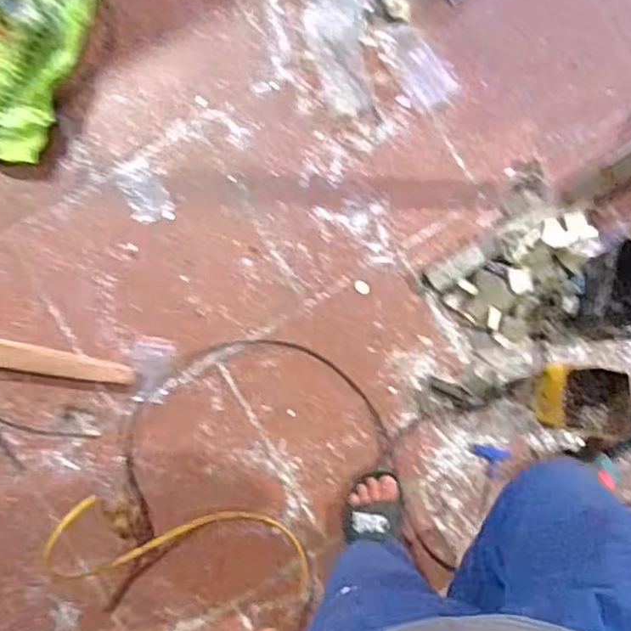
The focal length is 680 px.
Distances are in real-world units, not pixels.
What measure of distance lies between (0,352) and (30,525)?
316mm

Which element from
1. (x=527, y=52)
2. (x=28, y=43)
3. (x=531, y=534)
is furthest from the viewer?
(x=527, y=52)

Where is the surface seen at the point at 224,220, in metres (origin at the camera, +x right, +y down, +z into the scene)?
(-0.169, -0.177, 1.287)

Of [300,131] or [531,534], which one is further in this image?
[300,131]

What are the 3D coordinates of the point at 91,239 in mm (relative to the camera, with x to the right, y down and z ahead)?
(-416, -139, 1288)

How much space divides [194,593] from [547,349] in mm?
804

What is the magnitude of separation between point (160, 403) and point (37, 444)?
0.230 metres

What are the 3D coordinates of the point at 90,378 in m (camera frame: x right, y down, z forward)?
(-0.412, 0.117, 1.264)

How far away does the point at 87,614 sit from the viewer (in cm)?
123.3

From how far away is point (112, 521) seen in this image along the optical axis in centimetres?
114.5

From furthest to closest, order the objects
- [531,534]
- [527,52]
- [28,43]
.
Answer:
[527,52] > [28,43] > [531,534]

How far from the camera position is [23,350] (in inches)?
49.72

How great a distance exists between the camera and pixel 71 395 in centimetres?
126.0

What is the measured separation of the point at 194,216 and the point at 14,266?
34.5 cm

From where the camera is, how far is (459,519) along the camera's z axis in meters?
1.258

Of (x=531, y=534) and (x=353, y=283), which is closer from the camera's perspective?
(x=531, y=534)

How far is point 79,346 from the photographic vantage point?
1.272m

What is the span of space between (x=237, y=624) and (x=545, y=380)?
0.725 metres

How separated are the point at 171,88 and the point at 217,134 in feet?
0.404

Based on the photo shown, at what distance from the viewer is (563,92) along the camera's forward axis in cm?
132.5

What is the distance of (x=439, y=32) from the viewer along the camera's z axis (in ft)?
4.431

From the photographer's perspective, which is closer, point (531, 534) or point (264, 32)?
point (531, 534)

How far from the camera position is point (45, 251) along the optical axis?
1.292 metres
